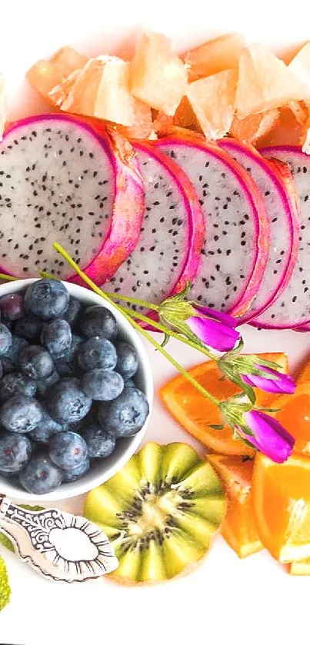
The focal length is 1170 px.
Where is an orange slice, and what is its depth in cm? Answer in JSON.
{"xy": [205, 409], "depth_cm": 46.7}
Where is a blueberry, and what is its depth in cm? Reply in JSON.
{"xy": [125, 413], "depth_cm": 39.7}
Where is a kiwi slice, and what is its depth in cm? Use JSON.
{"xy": [159, 512], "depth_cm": 46.7}
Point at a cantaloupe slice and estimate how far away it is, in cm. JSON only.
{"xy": [158, 74], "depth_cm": 42.1}
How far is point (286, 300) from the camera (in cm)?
46.2
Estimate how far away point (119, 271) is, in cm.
44.1
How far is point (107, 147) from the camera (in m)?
0.42
